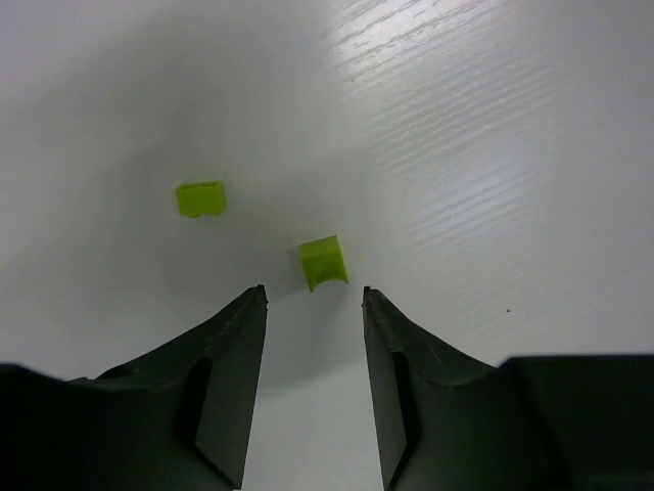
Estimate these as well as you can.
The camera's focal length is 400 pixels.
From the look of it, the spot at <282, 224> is 6.2 in from the camera.
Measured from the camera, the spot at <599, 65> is 5.6 in away.
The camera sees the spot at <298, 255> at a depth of 6.4 in.
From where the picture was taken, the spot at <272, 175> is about 5.9 in away.
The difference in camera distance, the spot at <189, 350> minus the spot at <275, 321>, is -3.5 in.
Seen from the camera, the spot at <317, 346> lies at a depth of 7.2 in.
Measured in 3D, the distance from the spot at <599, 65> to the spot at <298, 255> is 5.1 in.
